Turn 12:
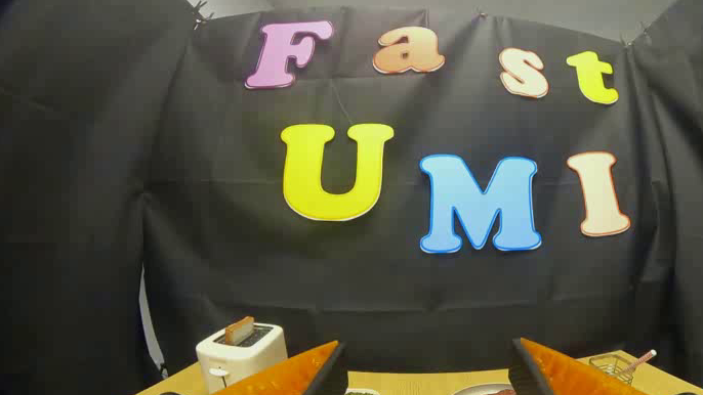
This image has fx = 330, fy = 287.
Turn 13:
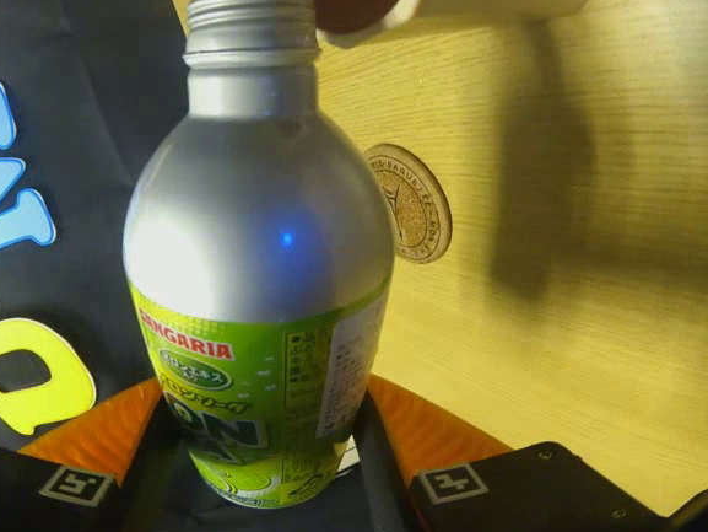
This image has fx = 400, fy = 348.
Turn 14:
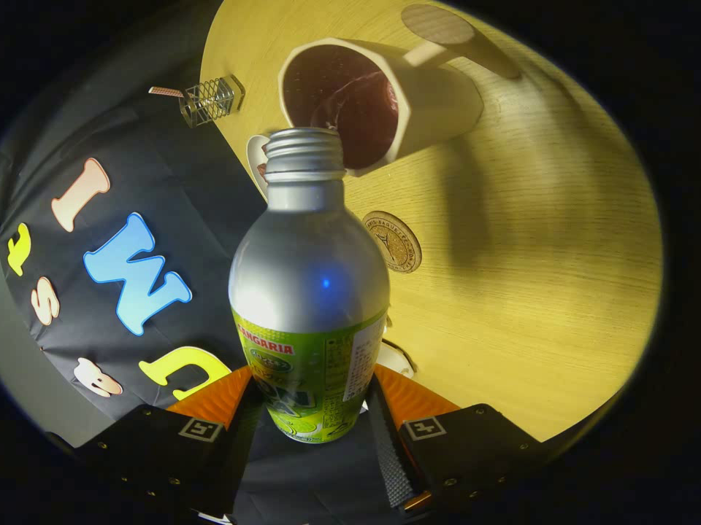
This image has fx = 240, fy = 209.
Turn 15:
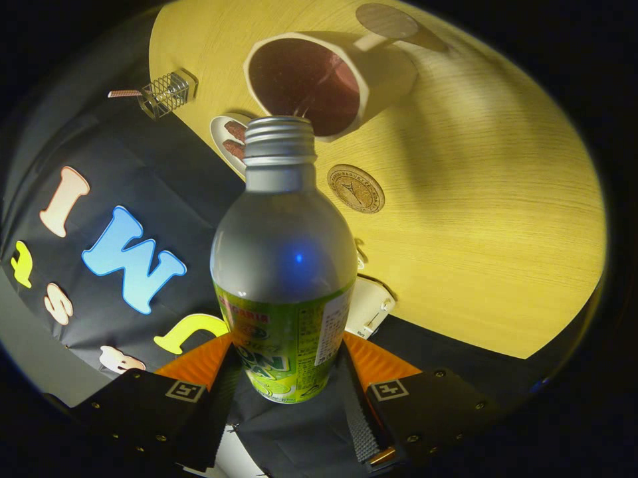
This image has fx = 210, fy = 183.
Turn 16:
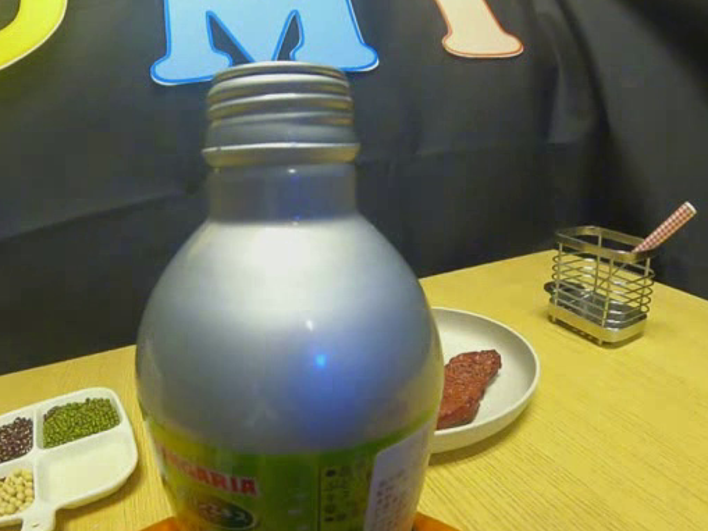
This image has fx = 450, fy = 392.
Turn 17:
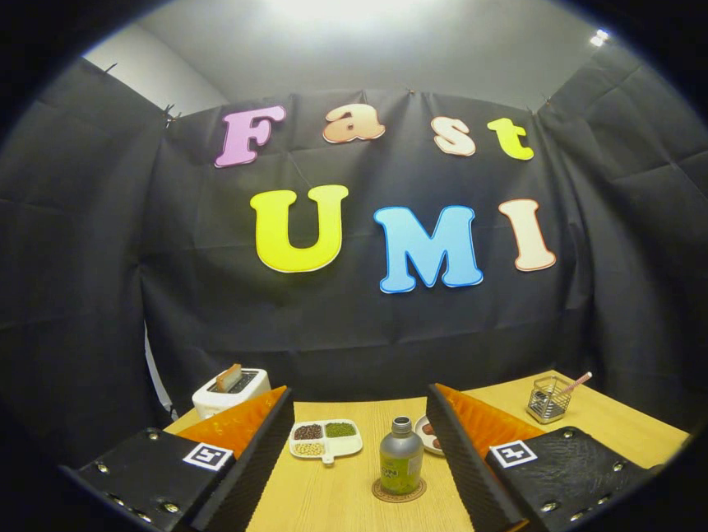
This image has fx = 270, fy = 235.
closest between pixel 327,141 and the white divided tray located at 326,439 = white divided tray located at 326,439
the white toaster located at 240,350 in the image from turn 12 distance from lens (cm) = 48.8
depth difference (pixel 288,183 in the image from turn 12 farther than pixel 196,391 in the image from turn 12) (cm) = 37.2
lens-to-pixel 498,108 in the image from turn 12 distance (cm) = 85.6
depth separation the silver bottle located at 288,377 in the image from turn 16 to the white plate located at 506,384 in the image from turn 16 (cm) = 22.7
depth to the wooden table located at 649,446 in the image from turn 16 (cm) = 22.3
